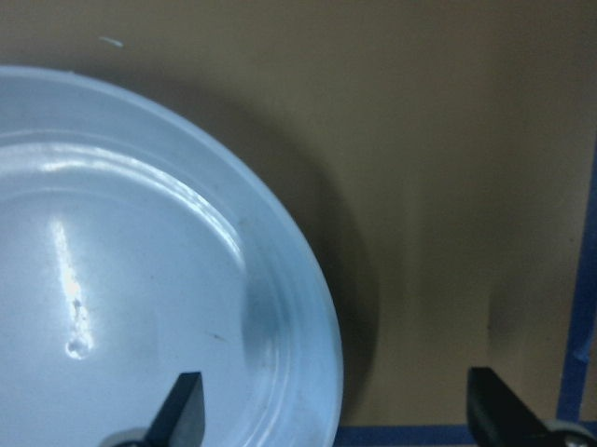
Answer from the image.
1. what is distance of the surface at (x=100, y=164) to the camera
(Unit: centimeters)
14.7
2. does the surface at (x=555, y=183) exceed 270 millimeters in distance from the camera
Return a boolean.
False
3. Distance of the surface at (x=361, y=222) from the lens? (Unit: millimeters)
157
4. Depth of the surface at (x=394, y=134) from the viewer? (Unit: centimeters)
15.0
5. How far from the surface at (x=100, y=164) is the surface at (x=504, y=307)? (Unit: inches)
6.2
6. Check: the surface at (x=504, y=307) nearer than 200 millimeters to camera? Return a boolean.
True
